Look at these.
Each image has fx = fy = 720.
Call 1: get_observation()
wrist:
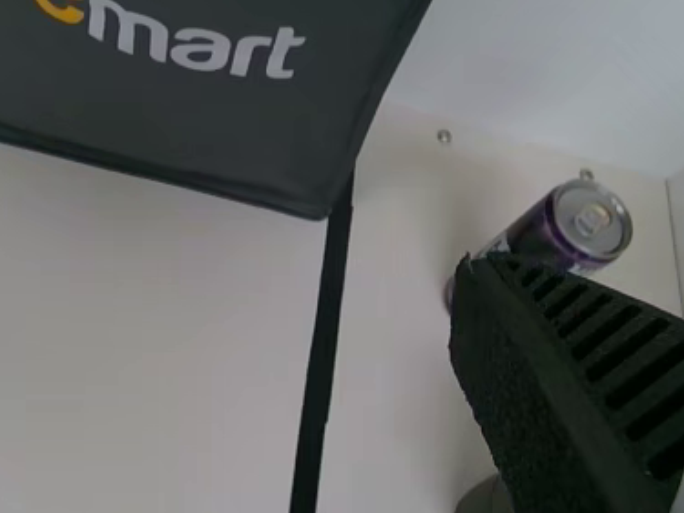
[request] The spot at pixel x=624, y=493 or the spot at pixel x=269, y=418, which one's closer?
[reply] the spot at pixel x=624, y=493
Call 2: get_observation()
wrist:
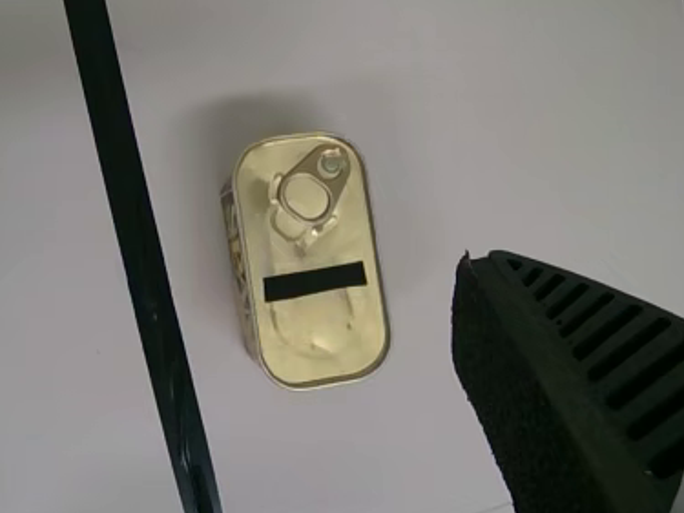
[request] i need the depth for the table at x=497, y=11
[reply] 370 millimetres
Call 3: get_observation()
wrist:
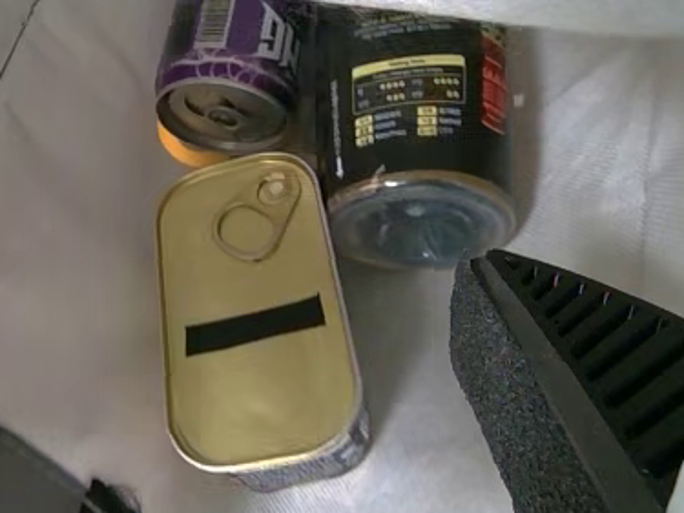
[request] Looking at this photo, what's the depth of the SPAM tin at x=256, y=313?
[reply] 227 millimetres
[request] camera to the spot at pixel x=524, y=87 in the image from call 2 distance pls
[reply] 373 millimetres
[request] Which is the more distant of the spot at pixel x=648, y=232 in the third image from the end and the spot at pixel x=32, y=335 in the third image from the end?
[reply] the spot at pixel x=648, y=232 in the third image from the end
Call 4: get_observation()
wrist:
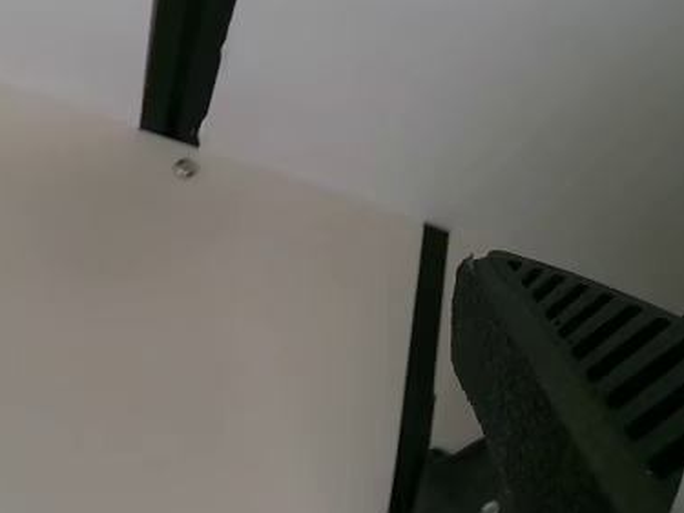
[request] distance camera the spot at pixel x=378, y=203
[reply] 474 millimetres
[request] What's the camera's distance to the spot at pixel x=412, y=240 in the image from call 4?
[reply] 472 millimetres
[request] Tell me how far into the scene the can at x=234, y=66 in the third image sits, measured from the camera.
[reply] 244 millimetres
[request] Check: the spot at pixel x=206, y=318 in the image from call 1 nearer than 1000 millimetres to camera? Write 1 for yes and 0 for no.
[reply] 1
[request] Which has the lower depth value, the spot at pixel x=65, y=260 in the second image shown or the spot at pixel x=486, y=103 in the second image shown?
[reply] the spot at pixel x=65, y=260 in the second image shown
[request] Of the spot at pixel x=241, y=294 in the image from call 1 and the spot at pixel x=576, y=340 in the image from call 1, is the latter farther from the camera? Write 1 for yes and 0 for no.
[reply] 0
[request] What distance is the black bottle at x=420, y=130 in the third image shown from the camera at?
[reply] 231 millimetres
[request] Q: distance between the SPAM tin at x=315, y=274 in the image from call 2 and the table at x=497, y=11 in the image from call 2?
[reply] 178 millimetres
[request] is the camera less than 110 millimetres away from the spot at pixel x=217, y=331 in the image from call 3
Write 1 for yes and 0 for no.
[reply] 0
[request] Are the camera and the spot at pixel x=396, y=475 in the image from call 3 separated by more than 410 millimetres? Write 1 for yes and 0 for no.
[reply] 0
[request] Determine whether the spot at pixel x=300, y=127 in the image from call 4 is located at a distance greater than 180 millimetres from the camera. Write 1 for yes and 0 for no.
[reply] 1
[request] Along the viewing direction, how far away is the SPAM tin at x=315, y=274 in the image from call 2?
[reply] 291 millimetres
